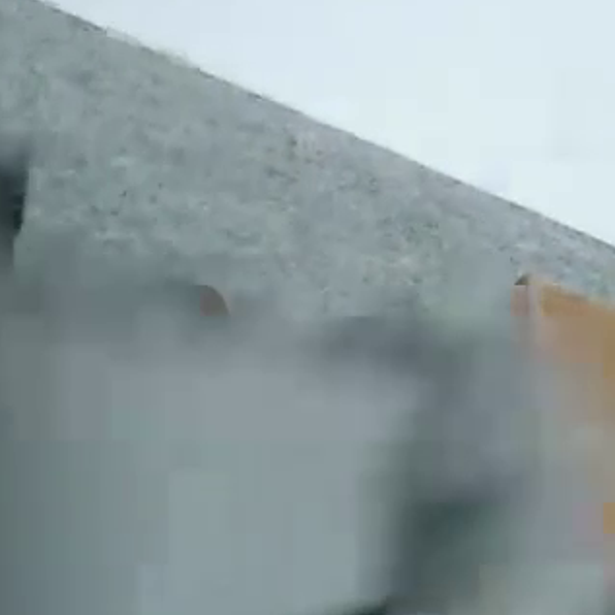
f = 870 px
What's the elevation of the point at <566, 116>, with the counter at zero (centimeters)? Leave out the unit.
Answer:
5.1
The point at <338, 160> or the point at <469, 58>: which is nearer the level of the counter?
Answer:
point at <338, 160>
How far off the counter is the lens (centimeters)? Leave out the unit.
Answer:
20.6
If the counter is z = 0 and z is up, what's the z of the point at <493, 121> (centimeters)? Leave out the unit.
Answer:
3.5
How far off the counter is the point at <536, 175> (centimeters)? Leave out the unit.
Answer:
1.7
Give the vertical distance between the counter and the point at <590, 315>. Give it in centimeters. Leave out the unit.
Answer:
4.7
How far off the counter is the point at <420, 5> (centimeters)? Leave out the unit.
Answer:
7.6
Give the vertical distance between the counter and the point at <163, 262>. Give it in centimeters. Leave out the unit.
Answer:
0.0
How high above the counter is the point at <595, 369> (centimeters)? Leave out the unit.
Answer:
2.6
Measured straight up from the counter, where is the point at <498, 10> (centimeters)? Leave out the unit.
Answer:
8.7
